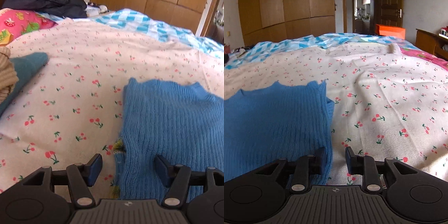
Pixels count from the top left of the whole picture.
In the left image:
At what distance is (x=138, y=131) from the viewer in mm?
164

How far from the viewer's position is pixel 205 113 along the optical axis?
0.627 feet

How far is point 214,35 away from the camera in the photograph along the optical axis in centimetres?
344.5

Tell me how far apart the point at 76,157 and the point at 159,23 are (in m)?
1.05

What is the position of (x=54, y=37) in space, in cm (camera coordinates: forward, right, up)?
(40.1, -18.5, 23.3)

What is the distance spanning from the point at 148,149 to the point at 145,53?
309 millimetres

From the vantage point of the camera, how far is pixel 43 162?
0.14m

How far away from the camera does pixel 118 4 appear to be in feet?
5.78

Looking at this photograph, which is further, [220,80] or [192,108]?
[220,80]

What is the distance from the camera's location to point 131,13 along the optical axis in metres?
0.92

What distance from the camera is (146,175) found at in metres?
0.14

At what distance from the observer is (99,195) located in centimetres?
12.4

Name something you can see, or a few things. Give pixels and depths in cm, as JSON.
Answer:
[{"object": "cherry-print sheet", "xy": [71, 95], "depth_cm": 22.0}, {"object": "blue knitted garment", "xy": [192, 128], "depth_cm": 16.8}]

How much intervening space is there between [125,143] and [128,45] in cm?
34.6

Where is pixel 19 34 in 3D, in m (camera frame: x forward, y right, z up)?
(0.378, -0.320, 0.265)

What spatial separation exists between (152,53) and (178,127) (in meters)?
0.28

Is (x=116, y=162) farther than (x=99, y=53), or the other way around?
(x=99, y=53)
